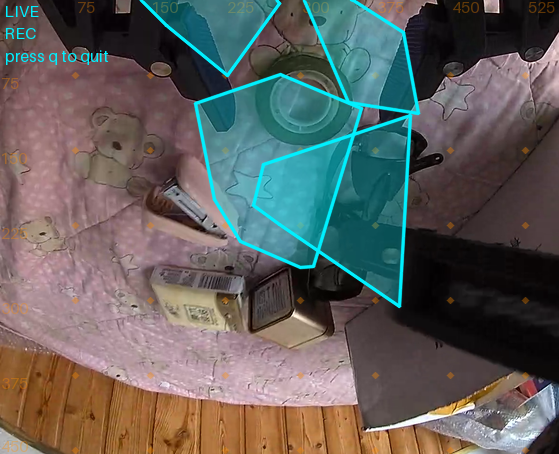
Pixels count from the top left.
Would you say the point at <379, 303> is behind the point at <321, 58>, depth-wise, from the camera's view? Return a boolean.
true
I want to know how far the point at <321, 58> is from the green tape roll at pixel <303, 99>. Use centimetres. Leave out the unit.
2.4
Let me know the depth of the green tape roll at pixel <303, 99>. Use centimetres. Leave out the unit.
13.7
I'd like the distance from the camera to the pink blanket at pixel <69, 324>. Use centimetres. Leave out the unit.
32.5
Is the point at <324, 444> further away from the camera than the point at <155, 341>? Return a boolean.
true
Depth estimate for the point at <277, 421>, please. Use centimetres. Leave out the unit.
53.1
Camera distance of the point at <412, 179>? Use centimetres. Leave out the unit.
17.3
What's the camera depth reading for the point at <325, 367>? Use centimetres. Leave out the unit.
39.2
